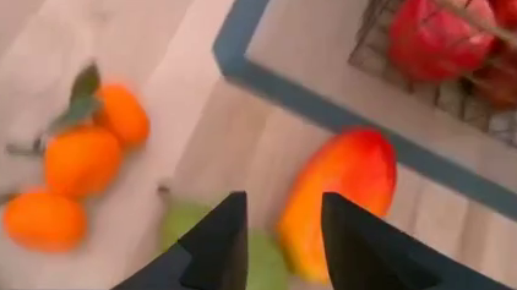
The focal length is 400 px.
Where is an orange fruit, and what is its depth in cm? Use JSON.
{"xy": [43, 219], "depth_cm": 21.3}
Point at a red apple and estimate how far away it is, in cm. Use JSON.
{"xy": [437, 48], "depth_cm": 30.1}
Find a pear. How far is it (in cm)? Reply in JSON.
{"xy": [185, 211], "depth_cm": 25.0}
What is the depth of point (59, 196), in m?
0.220
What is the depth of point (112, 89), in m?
0.244
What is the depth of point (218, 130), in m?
0.296
